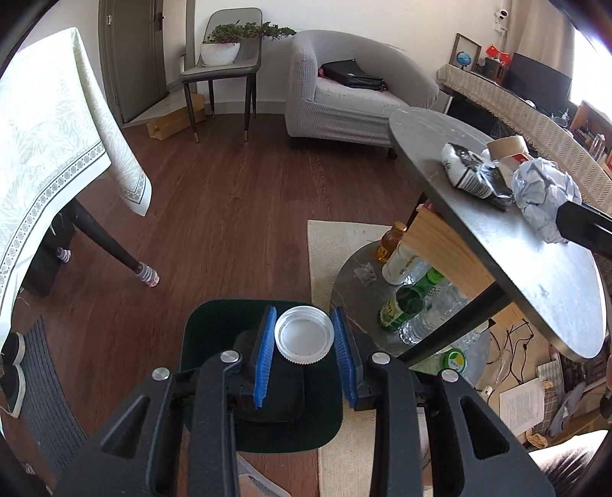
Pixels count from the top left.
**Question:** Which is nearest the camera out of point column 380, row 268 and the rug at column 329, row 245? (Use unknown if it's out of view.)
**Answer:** Should be point column 380, row 268.

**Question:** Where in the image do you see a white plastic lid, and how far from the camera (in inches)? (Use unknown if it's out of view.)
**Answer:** column 303, row 337, 5.1 inches

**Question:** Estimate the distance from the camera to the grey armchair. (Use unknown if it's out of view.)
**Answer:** About 33.9 inches.

